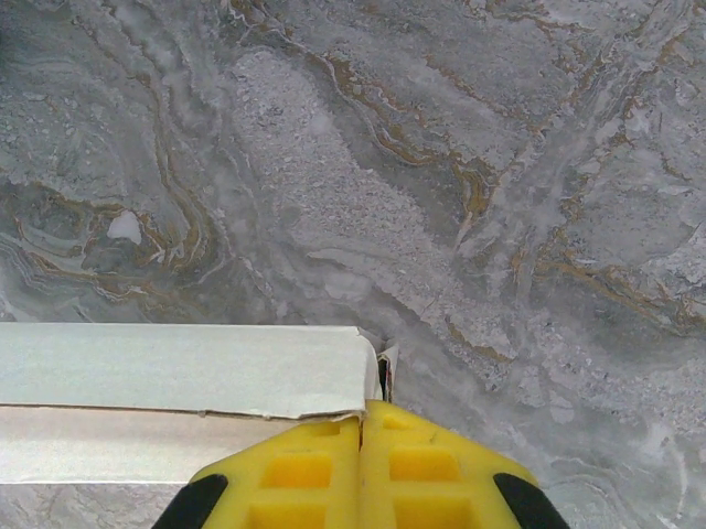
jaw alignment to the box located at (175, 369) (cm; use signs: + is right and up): -4.3, 0.7
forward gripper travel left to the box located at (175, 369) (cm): 1.1
